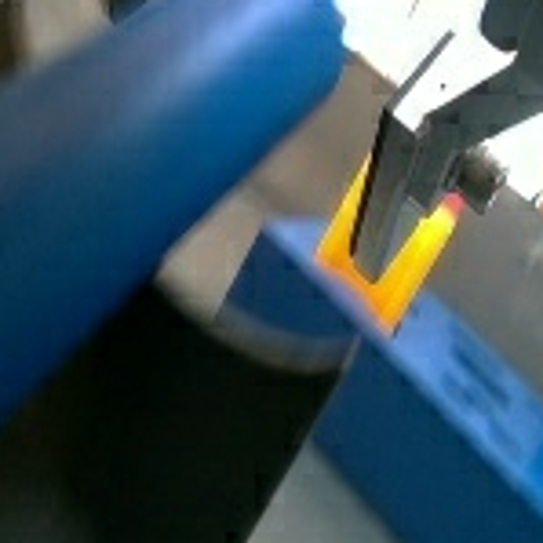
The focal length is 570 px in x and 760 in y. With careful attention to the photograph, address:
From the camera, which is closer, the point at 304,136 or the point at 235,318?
the point at 235,318

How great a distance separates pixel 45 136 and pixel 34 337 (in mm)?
26

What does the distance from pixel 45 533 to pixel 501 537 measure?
7.63 inches

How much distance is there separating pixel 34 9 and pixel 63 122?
1.055 feet

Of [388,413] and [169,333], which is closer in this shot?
[169,333]

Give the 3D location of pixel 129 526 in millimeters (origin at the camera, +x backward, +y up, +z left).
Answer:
(-137, -46, 34)

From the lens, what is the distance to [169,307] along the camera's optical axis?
0.428 ft

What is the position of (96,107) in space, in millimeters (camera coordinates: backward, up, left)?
(-99, 22, 32)

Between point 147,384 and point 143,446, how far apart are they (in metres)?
0.011

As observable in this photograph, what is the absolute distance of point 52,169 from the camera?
9.2cm

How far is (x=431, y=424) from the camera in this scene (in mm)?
259

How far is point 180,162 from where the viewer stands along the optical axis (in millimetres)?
108

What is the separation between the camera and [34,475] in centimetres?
14.0

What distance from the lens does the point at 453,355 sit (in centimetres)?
35.4

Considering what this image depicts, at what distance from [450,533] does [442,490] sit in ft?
0.046

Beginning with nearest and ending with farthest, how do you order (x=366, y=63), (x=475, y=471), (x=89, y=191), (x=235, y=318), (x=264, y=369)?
(x=89, y=191) < (x=264, y=369) < (x=475, y=471) < (x=235, y=318) < (x=366, y=63)

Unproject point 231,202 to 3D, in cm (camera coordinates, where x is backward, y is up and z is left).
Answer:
(-49.0, 4.5, 3.5)

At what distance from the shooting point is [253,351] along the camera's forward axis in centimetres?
12.4

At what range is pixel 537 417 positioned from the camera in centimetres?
38.6

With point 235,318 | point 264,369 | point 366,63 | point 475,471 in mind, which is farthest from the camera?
point 366,63

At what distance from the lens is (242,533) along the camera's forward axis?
0.419 ft

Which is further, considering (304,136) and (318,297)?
(304,136)

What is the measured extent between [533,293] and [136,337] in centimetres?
45.5
